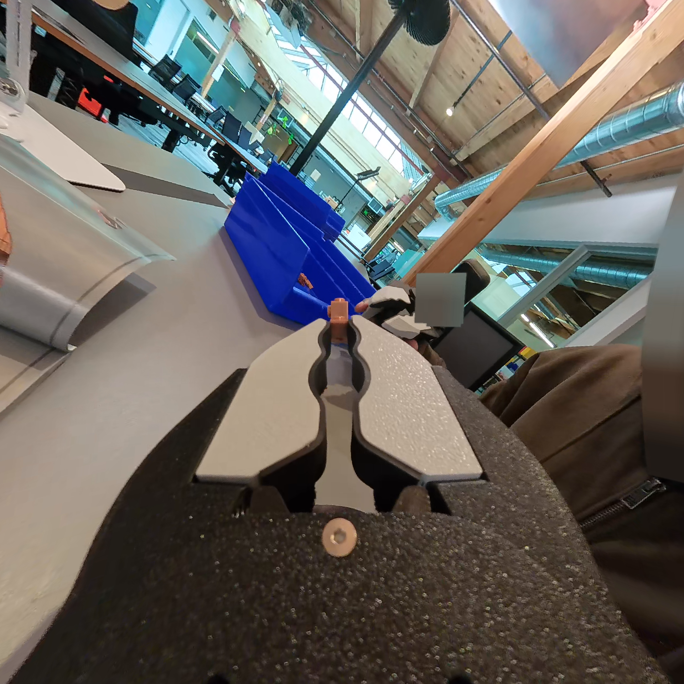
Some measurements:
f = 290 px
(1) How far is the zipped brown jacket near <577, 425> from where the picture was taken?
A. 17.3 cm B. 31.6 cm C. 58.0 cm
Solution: B. 31.6 cm
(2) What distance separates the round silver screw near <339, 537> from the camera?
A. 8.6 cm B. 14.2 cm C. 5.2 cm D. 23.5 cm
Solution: C. 5.2 cm
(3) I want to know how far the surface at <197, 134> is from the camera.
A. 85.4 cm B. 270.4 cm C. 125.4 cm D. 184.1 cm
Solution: B. 270.4 cm
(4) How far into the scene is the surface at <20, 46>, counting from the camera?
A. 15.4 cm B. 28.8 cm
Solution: B. 28.8 cm
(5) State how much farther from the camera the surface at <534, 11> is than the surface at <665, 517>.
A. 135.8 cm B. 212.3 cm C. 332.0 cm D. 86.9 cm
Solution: A. 135.8 cm
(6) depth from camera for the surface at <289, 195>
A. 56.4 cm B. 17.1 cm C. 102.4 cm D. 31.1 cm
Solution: C. 102.4 cm
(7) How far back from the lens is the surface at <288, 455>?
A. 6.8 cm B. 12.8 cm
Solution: A. 6.8 cm
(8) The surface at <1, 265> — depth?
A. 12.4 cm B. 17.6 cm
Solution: A. 12.4 cm
